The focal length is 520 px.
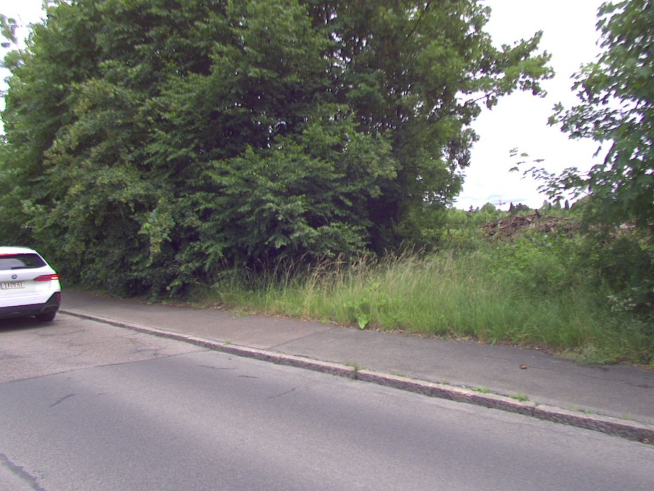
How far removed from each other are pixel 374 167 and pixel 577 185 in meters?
5.09

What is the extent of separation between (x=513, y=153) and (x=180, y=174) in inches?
300

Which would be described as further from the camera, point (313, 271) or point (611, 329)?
point (313, 271)

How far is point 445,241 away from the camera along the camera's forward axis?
15.4 m

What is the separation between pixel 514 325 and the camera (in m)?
6.81

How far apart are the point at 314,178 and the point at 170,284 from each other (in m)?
4.34

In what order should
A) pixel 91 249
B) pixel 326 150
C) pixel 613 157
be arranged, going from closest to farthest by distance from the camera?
1. pixel 613 157
2. pixel 326 150
3. pixel 91 249

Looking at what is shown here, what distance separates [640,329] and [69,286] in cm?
886

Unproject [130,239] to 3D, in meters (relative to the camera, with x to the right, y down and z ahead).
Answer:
(-4.65, -0.14, 12.35)

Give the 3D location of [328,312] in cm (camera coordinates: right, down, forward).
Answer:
(3, 110, 881)

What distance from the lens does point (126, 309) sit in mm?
11435

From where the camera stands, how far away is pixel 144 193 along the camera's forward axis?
11411mm

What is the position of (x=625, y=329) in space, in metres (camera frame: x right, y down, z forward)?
(3.54, 0.97, 6.20)

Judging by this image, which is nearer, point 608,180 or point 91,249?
point 608,180

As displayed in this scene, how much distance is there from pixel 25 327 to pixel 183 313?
2875 millimetres

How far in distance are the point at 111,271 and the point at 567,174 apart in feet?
35.7

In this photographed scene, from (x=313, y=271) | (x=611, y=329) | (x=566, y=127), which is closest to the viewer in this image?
(x=611, y=329)

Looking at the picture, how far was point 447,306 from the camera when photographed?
7.65 m

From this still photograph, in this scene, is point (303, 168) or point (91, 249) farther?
point (91, 249)

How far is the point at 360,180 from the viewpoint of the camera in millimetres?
11513

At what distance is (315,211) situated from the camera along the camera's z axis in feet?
36.0

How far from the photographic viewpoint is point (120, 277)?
13.0 metres

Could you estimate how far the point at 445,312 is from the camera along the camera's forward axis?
7.71 meters
